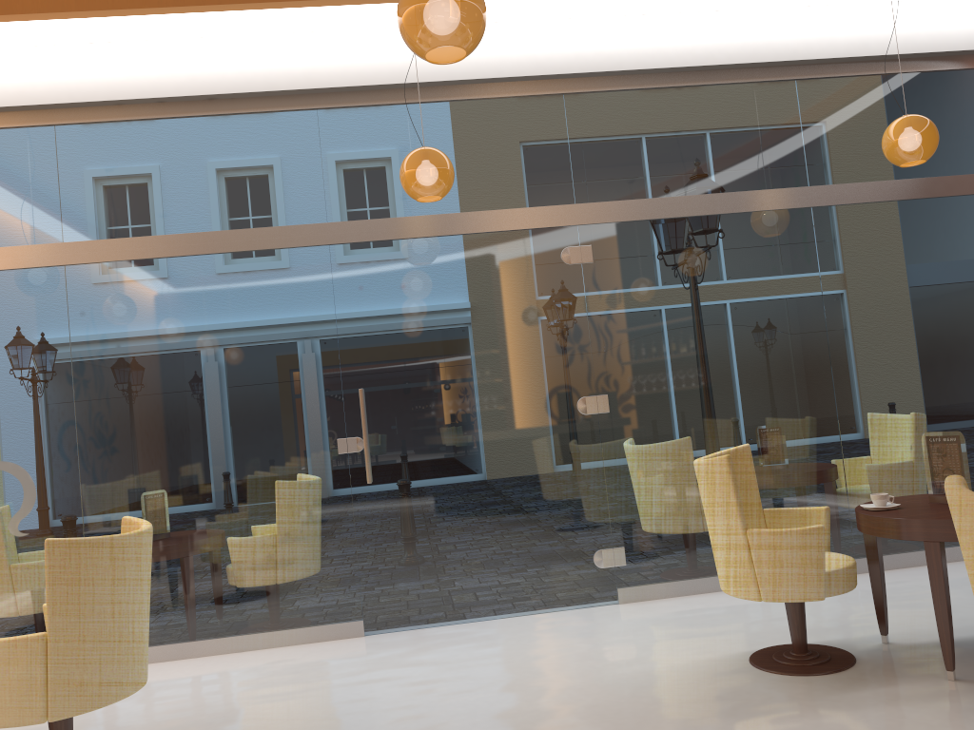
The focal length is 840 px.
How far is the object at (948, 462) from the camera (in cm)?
394.0
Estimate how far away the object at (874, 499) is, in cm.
398.3
